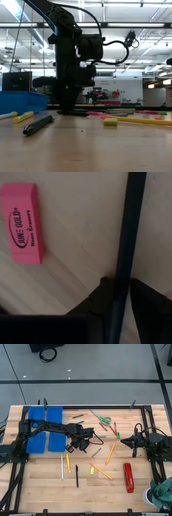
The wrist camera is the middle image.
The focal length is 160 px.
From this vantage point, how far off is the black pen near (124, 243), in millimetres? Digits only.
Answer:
90
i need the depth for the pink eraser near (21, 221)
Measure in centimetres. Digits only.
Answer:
9.8
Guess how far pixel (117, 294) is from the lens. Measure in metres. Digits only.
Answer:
0.100
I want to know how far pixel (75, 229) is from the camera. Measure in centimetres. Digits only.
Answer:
9.8
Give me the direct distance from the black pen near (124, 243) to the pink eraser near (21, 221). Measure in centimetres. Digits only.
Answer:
6.2
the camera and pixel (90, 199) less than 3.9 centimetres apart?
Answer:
No
